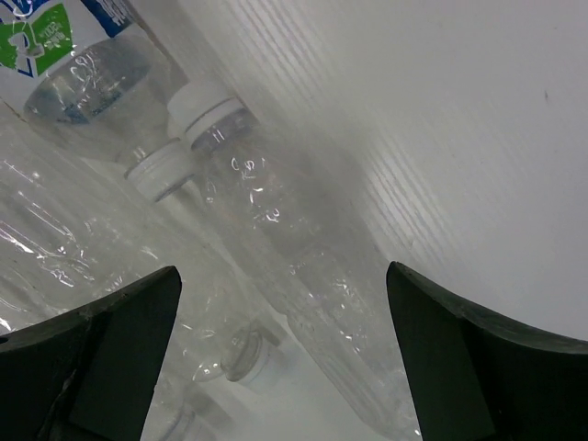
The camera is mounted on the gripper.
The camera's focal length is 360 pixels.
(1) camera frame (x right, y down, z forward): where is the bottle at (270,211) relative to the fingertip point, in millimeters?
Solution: -10, -26, 65
